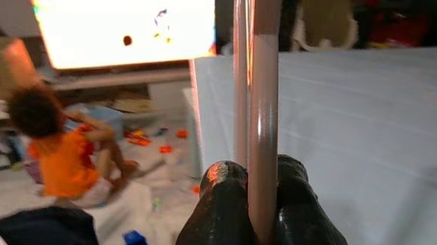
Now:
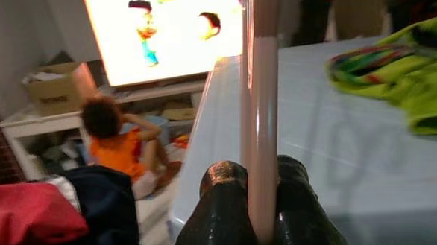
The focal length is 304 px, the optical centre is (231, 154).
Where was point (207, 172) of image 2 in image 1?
on the gripper
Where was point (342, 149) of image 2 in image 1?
out of view
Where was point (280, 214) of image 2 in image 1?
on the gripper
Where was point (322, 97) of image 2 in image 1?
[349, 139]
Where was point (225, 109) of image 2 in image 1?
[233, 150]
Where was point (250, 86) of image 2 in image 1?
on the gripper
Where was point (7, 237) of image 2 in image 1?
out of view
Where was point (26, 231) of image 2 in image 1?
out of view
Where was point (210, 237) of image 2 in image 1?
on the gripper
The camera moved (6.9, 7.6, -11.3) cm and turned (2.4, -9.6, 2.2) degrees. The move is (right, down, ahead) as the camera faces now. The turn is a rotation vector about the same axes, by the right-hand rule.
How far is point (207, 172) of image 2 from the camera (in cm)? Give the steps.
In image 1: it moves with the camera, so can't triangulate
Depth ~ 9.3 cm
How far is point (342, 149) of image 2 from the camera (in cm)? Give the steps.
In image 1: out of view, so can't triangulate
Depth ~ 30.8 cm
